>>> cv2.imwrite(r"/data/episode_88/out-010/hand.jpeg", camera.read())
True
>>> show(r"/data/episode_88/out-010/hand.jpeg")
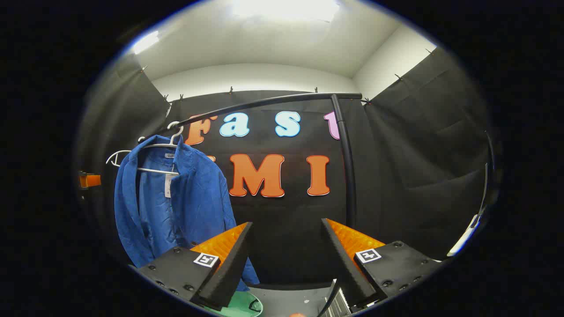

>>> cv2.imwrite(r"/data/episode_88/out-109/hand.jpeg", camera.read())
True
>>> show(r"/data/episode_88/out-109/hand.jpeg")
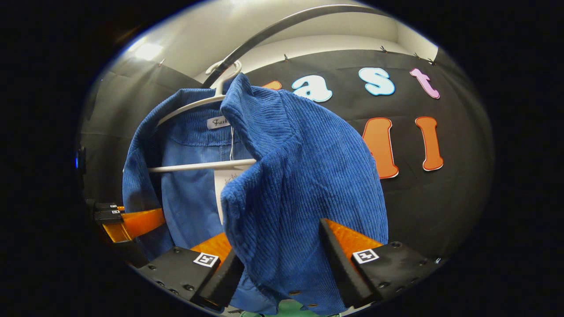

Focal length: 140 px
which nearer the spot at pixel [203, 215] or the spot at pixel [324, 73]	The spot at pixel [203, 215]
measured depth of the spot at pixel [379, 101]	0.58 m
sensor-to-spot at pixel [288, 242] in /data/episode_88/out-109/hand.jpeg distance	0.14 m
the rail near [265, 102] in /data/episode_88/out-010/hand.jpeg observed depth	0.29 m
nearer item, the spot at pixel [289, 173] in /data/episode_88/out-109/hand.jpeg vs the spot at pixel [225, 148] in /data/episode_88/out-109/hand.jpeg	The spot at pixel [289, 173] in /data/episode_88/out-109/hand.jpeg
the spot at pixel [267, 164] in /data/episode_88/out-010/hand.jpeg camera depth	0.98 m
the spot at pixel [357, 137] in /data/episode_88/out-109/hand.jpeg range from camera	0.16 m
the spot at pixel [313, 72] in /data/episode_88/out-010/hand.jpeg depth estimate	2.55 m
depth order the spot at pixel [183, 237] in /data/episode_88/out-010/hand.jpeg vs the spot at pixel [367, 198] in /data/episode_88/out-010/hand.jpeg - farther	The spot at pixel [367, 198] in /data/episode_88/out-010/hand.jpeg
